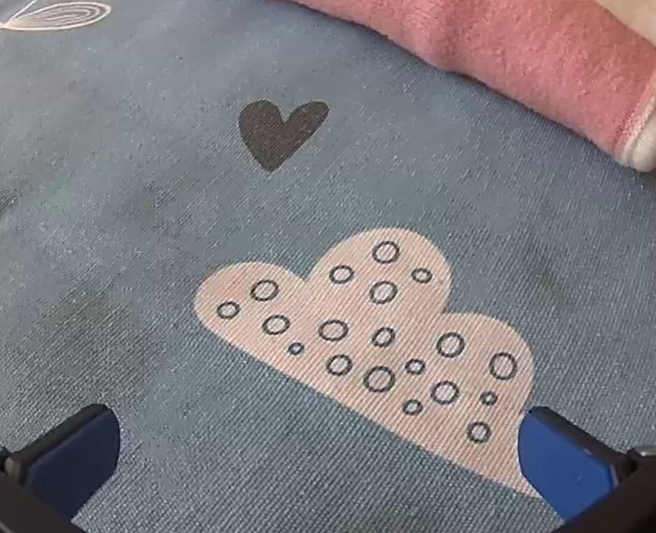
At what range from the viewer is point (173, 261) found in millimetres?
214

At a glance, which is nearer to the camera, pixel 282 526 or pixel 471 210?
pixel 282 526

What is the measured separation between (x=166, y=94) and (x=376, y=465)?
0.613 ft

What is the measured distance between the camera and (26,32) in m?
0.313

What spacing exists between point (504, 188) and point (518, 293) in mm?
47

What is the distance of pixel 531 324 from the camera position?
0.649 ft

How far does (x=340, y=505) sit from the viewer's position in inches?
6.49

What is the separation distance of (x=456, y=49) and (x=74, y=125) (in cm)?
17.0

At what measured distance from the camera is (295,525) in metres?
0.161

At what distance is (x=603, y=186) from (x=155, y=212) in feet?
0.579

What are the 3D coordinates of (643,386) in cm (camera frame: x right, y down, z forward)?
(10.3, 3.9, 18.2)

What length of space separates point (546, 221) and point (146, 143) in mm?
163

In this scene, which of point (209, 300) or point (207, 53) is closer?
point (209, 300)

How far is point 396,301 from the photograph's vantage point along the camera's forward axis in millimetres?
204

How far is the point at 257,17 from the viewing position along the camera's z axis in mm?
303

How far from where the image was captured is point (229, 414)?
0.182 metres

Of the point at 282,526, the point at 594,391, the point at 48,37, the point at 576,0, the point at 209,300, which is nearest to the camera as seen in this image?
the point at 282,526

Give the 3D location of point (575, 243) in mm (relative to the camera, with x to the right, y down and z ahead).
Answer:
(91, -8, 216)

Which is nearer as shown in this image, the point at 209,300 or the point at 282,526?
the point at 282,526

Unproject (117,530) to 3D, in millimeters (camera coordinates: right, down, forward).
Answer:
(-59, 75, 158)

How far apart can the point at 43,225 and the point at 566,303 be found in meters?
0.196

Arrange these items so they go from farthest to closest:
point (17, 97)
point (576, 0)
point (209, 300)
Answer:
1. point (17, 97)
2. point (576, 0)
3. point (209, 300)

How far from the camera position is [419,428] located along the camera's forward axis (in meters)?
0.178
